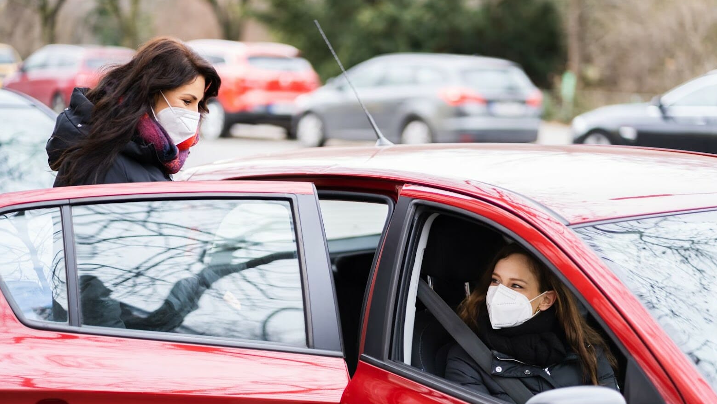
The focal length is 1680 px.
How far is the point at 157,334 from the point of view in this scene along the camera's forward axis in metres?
4.35

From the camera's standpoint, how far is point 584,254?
11.8ft

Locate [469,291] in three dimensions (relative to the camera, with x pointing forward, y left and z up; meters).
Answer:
(5.26, -0.35, -0.28)

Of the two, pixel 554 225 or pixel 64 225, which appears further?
pixel 64 225

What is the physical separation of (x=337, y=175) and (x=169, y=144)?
2.80ft

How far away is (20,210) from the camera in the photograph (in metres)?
4.59

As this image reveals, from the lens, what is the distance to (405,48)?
53347 mm

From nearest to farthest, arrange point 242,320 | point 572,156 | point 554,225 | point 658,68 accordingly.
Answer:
point 554,225 < point 242,320 < point 572,156 < point 658,68

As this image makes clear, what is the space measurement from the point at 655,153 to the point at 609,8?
44.1 meters

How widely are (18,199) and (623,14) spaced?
43130 mm

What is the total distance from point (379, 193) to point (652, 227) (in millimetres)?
1238

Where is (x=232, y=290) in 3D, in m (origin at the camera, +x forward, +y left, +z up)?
(4.57, 0.34, -0.24)

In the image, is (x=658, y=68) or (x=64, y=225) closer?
(x=64, y=225)

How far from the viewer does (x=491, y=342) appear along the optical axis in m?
4.61

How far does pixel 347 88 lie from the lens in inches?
1197

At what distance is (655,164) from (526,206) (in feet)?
3.66

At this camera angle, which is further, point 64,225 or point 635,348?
point 64,225

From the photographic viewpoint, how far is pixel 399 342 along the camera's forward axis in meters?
4.33

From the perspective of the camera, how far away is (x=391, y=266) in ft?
14.5

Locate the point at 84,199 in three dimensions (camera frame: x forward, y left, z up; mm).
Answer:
(4587, 747, 6)

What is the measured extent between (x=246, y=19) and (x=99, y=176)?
2328 inches

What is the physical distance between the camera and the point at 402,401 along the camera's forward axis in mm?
3947

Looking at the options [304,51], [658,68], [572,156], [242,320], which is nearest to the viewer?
[242,320]
